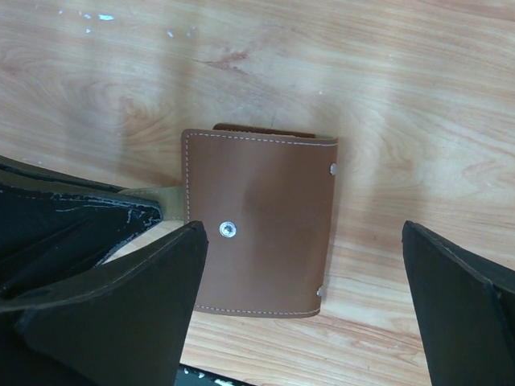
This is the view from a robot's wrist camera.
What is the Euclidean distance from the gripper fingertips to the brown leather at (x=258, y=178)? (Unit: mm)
41 mm.

